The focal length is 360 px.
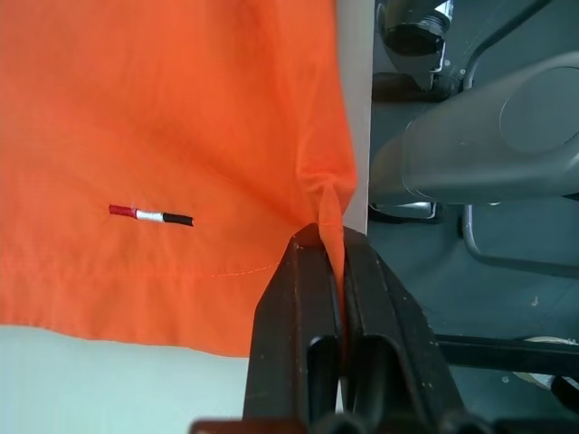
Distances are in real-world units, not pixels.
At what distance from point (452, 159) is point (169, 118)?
0.23 metres

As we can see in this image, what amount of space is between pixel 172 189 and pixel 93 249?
1.62 inches

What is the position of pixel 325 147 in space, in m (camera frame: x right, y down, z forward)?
(0.008, -0.016, 0.084)

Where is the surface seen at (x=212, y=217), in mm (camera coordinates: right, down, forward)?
(-25, 0, 117)

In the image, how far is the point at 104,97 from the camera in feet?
0.39

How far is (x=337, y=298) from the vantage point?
0.224 ft

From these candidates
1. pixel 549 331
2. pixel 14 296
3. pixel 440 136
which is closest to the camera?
pixel 14 296

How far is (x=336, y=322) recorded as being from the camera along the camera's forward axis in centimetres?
6.3

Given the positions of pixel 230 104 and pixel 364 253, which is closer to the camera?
pixel 364 253

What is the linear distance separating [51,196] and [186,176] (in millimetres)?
56

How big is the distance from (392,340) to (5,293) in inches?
5.95

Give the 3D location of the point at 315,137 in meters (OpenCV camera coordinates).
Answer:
(0.006, -0.019, 0.085)

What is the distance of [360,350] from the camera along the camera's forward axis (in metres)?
0.06

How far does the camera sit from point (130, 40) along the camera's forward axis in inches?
4.40

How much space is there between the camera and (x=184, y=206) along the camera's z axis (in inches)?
4.71

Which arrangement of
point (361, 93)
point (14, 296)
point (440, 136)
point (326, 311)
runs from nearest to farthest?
point (326, 311) → point (361, 93) → point (14, 296) → point (440, 136)

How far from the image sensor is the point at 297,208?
106 mm

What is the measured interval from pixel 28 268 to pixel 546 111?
0.29 metres

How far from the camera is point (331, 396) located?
6.4 cm

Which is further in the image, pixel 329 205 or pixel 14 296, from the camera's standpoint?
pixel 14 296

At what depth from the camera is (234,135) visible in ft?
0.35

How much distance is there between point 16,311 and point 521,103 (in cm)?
29.6

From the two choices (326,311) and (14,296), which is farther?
(14,296)
